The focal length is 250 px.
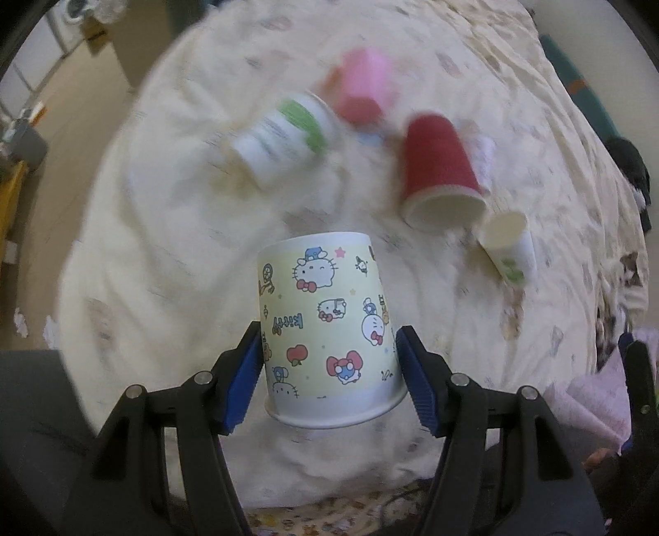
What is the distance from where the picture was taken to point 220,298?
0.20 meters

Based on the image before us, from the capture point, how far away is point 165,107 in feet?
0.58

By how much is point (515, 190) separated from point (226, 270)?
16.32 inches

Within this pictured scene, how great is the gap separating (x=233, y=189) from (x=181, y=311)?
0.395 ft

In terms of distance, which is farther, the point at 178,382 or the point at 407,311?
the point at 407,311

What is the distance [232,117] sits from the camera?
0.22 metres

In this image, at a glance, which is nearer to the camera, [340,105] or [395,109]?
[340,105]

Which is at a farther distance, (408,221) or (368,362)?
(408,221)

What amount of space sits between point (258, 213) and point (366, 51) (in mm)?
238

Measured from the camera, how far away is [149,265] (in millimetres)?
166

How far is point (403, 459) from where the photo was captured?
205 mm

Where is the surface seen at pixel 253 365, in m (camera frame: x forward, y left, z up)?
(0.093, 0.031, -0.041)

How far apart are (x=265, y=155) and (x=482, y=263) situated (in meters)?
0.27

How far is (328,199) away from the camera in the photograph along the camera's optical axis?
238 millimetres

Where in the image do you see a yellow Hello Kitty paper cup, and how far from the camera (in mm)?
(325,325), 86 mm

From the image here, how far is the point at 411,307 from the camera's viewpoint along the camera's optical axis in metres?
0.24

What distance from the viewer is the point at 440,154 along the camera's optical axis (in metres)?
0.21

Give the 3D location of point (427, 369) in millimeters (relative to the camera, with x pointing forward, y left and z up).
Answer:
(80, -34, -37)
